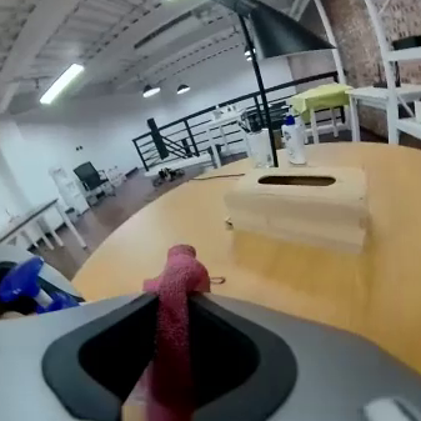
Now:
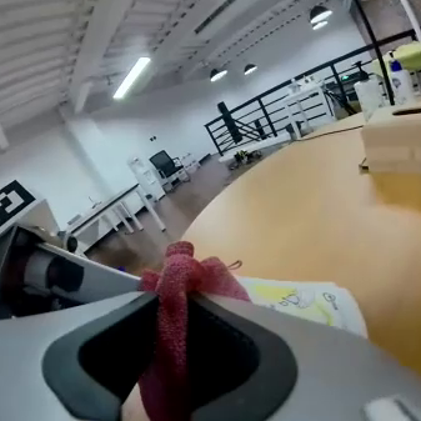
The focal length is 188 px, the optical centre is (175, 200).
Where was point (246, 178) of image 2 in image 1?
[141, 215]
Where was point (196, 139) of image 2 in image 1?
[124, 152]
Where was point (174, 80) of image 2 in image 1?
[106, 90]
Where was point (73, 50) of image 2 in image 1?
[5, 47]
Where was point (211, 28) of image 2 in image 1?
[151, 45]
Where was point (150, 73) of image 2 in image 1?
[83, 80]
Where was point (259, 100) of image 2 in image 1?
[185, 121]
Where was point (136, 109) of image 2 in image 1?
[63, 115]
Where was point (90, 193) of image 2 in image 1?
[7, 205]
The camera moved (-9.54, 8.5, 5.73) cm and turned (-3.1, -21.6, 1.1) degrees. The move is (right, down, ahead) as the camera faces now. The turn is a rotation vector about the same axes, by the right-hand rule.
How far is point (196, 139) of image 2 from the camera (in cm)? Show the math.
Match in image 1: (124, 152)
Lens distortion: small
With the camera's turn undone = (124, 152) rotated by (3.1, 21.6, -1.1) degrees = (195, 143)
Disparity in y = 143 - 139 = 4 px, too small to triangulate
Estimated depth ≈ 481.1 cm
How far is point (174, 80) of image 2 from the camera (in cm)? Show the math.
Match in image 1: (106, 90)
Lens distortion: too large to triangulate
Estimated depth ≈ 462.7 cm
